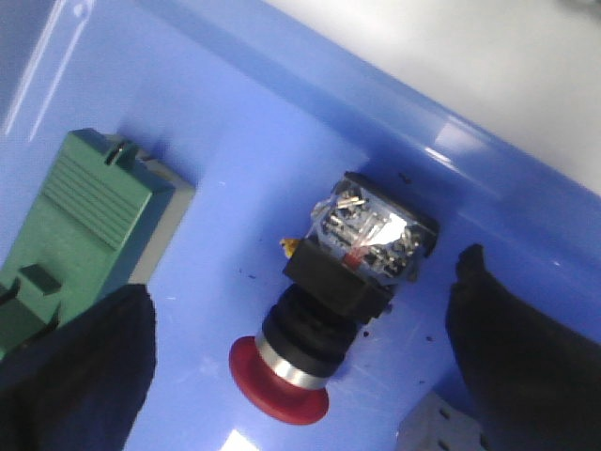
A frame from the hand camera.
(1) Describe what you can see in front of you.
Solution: A blue surface with a raised edge holds a small black part with a red round end, a silver ring and a clear section showing metal pieces inside. A green ridged object lies to the left, and part of a grey object shows at the bottom. Two dark, blurry gripper fingers come in from the left and right sides, and a pale area lies beyond the blue edge.
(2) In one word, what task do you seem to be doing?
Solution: Grasping
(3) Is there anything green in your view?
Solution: Yes, a green object.
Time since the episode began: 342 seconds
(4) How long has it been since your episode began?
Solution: It has been 342 seconds since the episode began.
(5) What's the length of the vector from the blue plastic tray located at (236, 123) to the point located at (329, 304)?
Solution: 0.074m
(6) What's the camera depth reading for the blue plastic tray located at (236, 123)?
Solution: 0.167m
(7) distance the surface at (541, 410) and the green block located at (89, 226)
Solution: 0.136m
